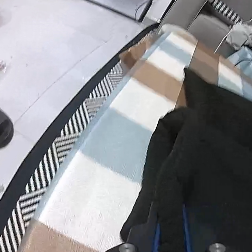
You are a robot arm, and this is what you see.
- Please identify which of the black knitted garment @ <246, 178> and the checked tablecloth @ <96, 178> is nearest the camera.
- The checked tablecloth
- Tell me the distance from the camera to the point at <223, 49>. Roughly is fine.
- ~54 inches
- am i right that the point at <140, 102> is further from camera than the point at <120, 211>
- Yes
